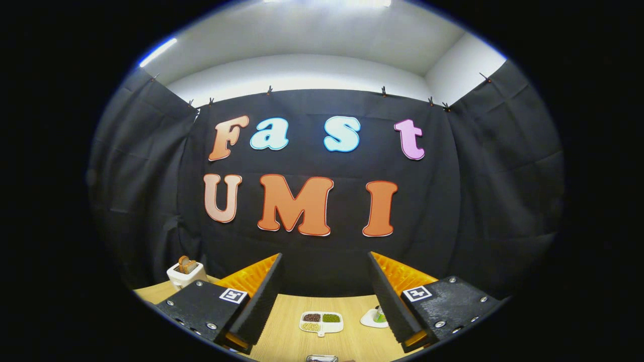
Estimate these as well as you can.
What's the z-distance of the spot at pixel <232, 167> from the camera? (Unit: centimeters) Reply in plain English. The spot at pixel <232, 167> sits 79.1 cm from the camera.
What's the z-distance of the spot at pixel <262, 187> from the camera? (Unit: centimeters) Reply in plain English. The spot at pixel <262, 187> sits 76.5 cm from the camera.
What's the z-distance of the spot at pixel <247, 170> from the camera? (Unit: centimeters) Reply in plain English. The spot at pixel <247, 170> sits 78.2 cm from the camera.
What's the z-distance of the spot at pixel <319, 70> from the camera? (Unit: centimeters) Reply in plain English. The spot at pixel <319, 70> sits 94.7 cm from the camera.
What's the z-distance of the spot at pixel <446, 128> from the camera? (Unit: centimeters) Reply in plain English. The spot at pixel <446, 128> sits 78.9 cm from the camera.
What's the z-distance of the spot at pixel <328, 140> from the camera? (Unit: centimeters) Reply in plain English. The spot at pixel <328, 140> sits 79.0 cm from the camera.
